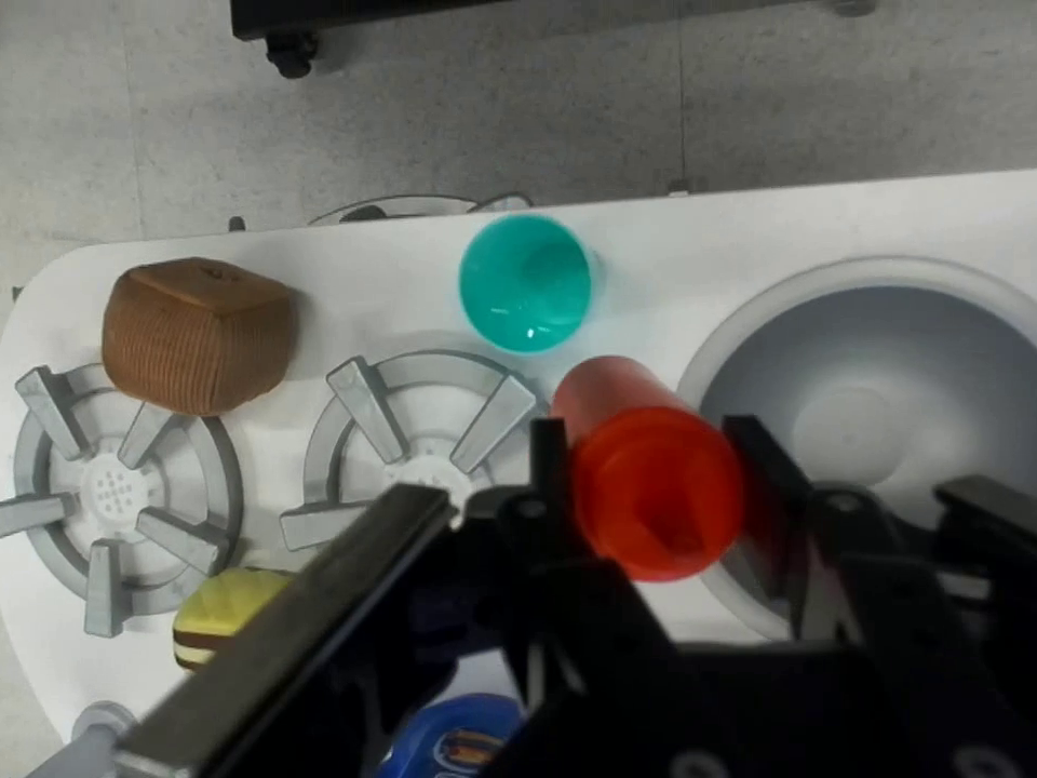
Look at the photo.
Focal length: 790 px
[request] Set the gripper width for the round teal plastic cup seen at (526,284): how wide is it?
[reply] 5.1 centimetres
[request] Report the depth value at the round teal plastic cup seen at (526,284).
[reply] 28.8 centimetres
